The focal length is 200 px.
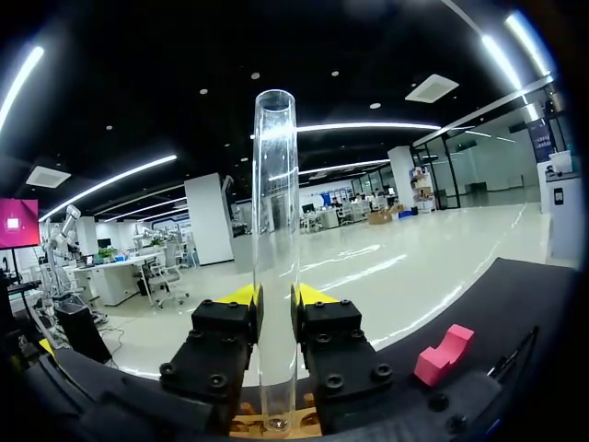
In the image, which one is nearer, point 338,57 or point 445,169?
point 338,57

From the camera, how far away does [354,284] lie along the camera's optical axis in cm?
216.0

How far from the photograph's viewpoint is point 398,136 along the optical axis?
482.4 centimetres

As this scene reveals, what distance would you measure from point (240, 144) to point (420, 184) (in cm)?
533.2

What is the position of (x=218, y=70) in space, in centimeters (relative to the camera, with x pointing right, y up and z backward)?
(-86.4, 194.2, -198.7)

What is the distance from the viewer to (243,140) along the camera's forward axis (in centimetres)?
378.7

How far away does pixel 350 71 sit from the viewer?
2.385 meters

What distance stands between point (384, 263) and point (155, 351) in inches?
119.75

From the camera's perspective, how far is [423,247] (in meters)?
2.617

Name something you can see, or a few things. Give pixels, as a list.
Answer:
- wooden rack (247,427)
- clear glass test tube (274,212)
- small pink block (444,354)

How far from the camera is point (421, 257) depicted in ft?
7.525

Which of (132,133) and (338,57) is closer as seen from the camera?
(338,57)

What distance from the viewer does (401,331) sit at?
1063 millimetres

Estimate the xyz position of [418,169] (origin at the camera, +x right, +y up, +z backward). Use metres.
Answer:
(4.278, 1.411, -4.953)

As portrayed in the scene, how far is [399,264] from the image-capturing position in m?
2.325

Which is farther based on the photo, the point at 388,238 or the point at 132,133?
the point at 388,238

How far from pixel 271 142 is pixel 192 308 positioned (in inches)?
107.32

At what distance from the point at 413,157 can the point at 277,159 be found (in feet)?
22.820
